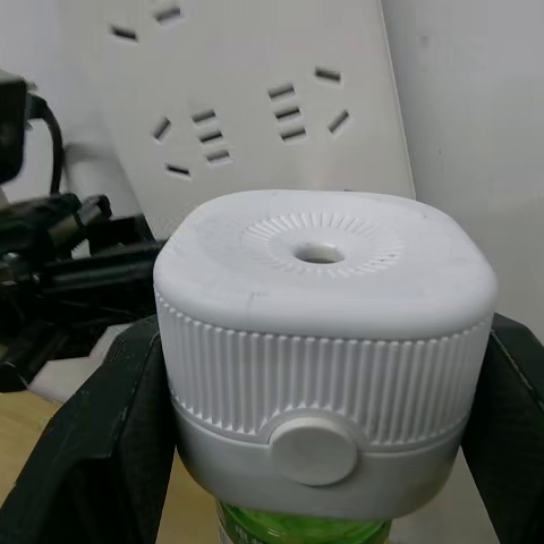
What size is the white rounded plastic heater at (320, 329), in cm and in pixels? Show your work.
Real size ≈ 6.5 cm
Edges: (306, 513), (332, 192)
Size in pixels = √((332 − 306)² + (513 − 192)²) = 322 px
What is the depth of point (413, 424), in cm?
6.5
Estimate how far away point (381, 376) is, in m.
0.061
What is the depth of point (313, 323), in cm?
6.0
